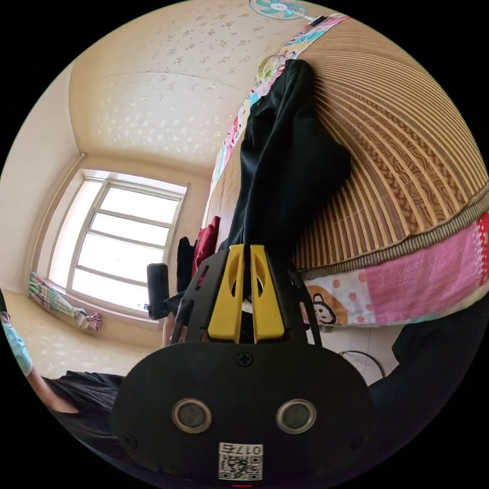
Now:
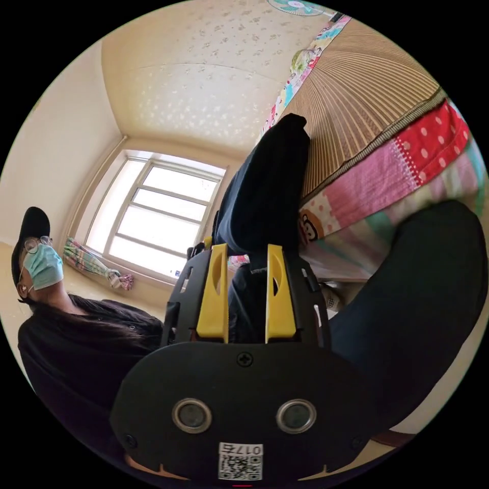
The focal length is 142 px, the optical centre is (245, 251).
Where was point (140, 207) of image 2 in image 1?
[99, 234]
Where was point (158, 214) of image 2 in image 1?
[118, 242]
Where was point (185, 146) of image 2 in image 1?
[144, 164]
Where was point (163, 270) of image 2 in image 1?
[131, 304]
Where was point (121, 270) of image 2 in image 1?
[87, 308]
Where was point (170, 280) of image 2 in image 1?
[140, 314]
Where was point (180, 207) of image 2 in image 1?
[141, 231]
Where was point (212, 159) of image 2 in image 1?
[172, 177]
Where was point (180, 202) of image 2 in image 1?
[140, 227]
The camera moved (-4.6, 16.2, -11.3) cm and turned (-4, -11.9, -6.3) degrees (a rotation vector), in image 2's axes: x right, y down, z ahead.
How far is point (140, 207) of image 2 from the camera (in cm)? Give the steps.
In image 1: (99, 234)
Lens distortion: too large to triangulate
Estimated depth ≈ 206.1 cm
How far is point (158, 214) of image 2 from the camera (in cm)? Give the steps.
In image 1: (118, 242)
Lens distortion: too large to triangulate
Estimated depth ≈ 214.9 cm
